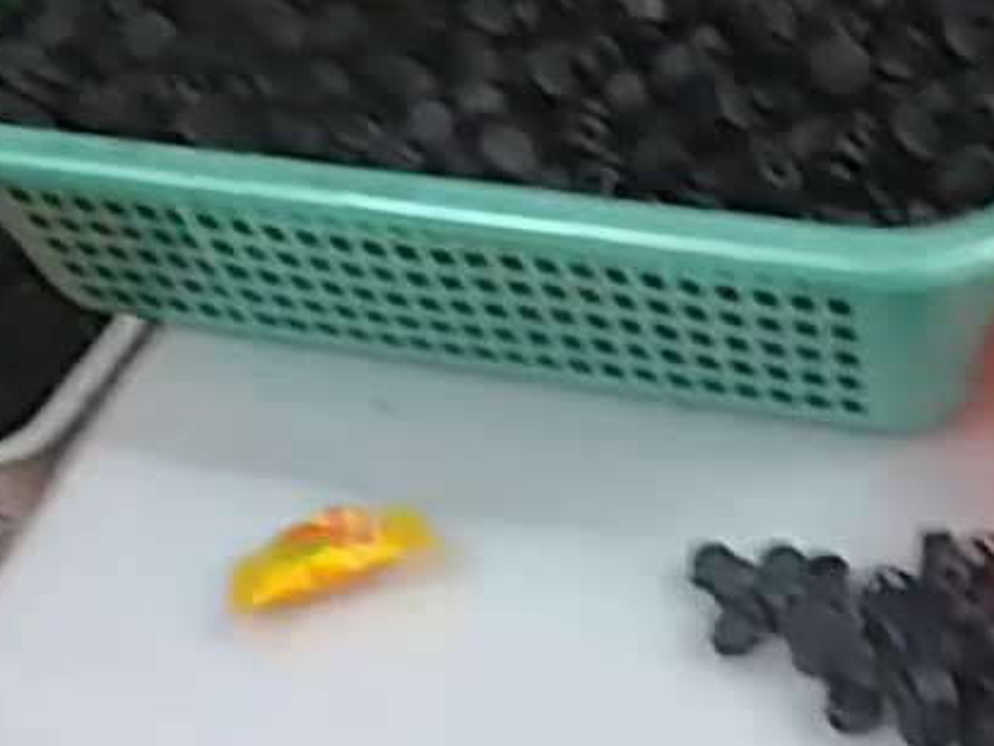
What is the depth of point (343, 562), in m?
0.507
